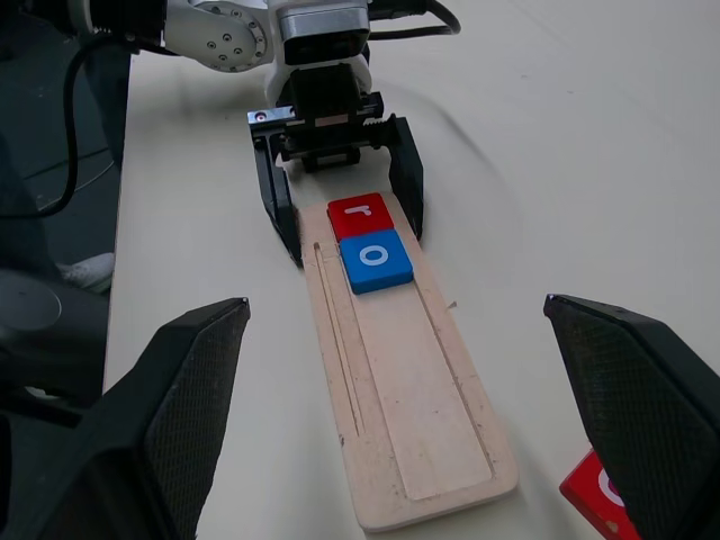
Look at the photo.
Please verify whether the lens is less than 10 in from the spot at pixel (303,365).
yes
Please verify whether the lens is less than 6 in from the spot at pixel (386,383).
no
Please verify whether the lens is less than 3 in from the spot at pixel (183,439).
yes
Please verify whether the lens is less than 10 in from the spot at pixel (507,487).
yes
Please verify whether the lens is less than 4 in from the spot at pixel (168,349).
yes
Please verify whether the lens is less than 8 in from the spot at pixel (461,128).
no
